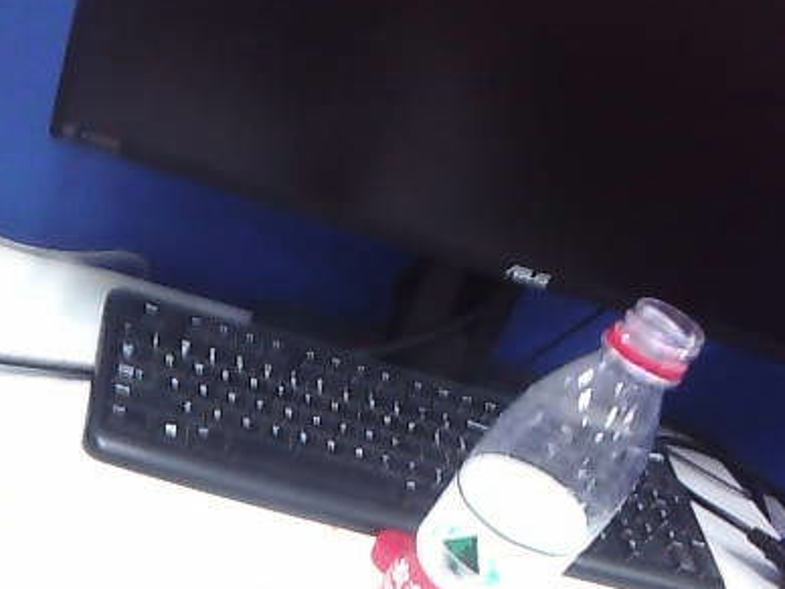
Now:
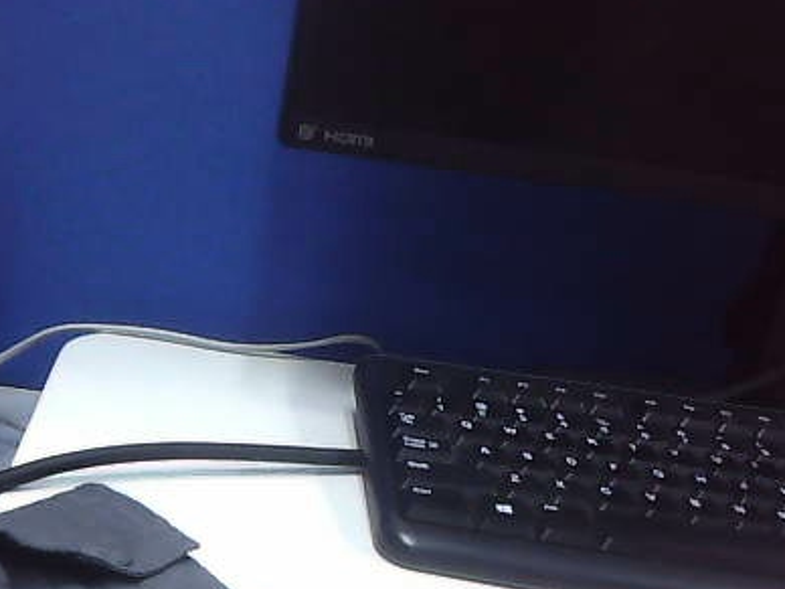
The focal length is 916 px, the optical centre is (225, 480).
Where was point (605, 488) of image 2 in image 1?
[247, 419]
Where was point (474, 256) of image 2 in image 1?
[224, 206]
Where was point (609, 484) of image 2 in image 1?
[251, 416]
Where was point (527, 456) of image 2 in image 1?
[203, 388]
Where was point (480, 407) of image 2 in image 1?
[184, 345]
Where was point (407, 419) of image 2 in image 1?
[127, 349]
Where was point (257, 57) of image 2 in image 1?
[60, 21]
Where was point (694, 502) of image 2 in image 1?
[303, 436]
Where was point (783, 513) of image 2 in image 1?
[360, 449]
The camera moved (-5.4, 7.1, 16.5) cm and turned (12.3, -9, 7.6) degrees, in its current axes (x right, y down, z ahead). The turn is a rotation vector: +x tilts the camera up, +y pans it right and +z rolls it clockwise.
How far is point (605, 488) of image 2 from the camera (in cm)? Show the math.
Match in image 1: (247, 419)
Lens distortion: small
Corrected for the turn = (247, 419) rotated by (-12.3, 9, -7.6) degrees = (398, 605)
Disparity in x = 398 - 605 = -207 px
Pixels from centre = 398 - 225 = 173 px
Depth = (focal length · move right - pixels from centre · move ahead) / disparity = (916 · (-5.4) - 173 · 16.5) / (-207) = (-4946.4 - 2854.5) / (-207) = -7800.9 / (-207) = 37.7 cm
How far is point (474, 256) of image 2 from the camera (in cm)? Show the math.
Match in image 1: (224, 206)
Lens distortion: small
Corrected for the turn = (224, 206) rotated by (-12.3, 9, -7.6) degrees = (344, 402)
Disparity in y = 402 - 256 = 146 px
Pixels from centre = 402 - 480 = -78 px
Depth = (focal length · move down - pixels from centre · move ahead) / disparity = (916 · 7.1 - (-78) · 16.5) / 146 = (6503.6 - (-1287)) / 146 = 7790.6 / 146 = 53.4 cm
